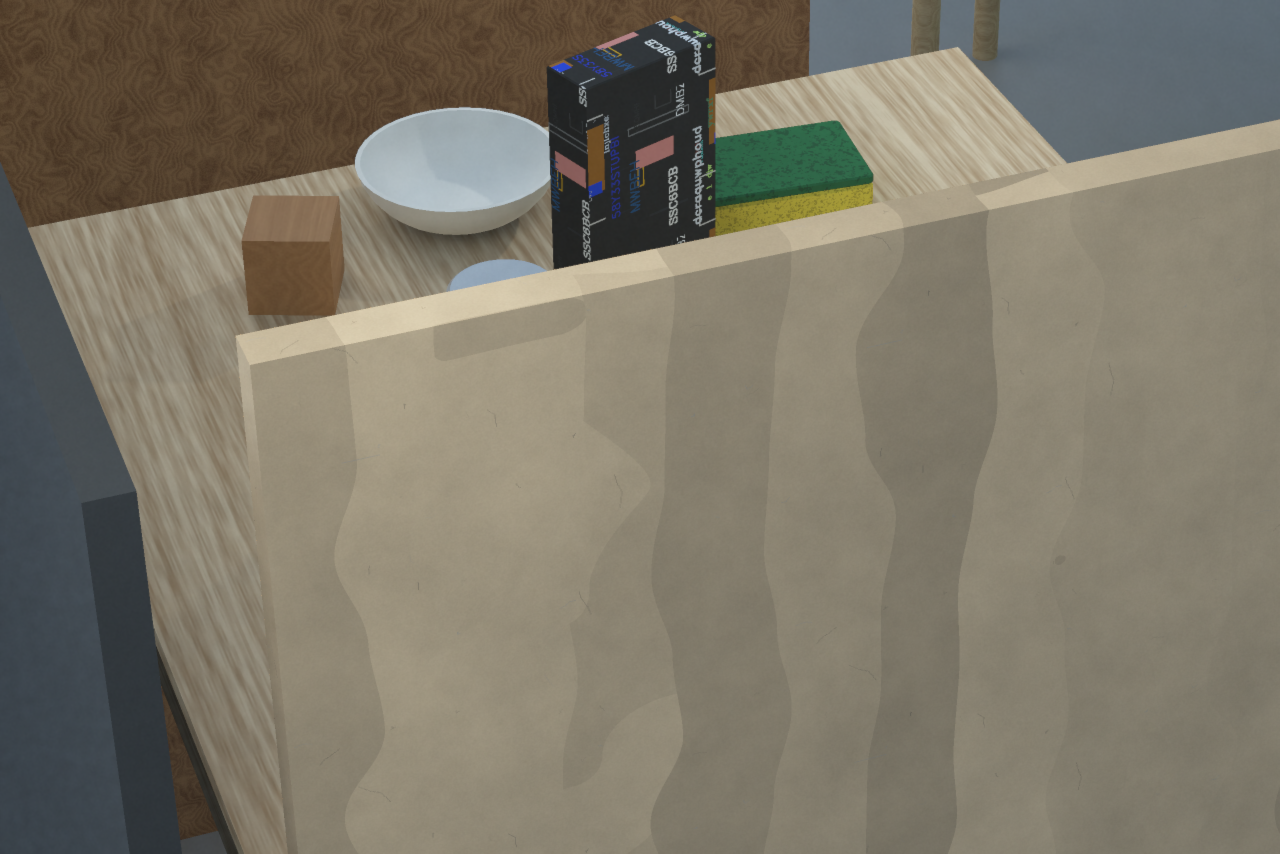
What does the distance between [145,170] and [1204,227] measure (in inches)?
46.26

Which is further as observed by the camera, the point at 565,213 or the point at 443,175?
the point at 443,175

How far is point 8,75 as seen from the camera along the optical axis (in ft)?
7.321

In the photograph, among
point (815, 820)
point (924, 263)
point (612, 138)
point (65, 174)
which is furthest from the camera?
point (65, 174)

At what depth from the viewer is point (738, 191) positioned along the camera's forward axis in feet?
6.386

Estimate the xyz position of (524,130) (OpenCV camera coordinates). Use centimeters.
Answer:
(-7.0, -18.0, 201.1)

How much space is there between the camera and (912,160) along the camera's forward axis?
2.034 meters

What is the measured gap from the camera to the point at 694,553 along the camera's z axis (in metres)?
1.281

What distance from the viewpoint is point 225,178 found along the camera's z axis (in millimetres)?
2334

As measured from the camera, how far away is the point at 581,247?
5.997ft

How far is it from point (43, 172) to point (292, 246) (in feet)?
1.527

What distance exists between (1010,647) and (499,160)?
73.6 centimetres

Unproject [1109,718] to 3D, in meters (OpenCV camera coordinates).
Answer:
(0.201, 0.125, 1.414)

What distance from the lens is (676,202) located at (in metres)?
1.850

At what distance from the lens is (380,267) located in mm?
1942

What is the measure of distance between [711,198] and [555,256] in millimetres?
95

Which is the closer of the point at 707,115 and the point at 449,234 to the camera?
the point at 707,115
